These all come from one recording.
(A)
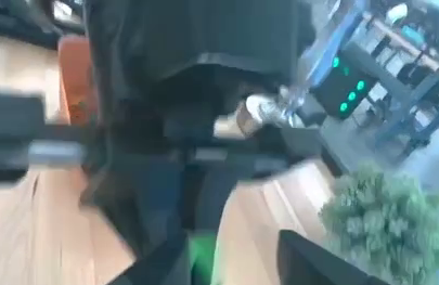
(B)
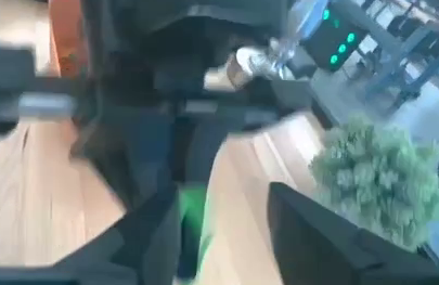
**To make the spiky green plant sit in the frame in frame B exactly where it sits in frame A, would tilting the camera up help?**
yes

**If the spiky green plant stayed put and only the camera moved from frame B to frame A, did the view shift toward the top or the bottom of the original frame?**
the top

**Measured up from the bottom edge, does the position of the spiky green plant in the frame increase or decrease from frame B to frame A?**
decrease

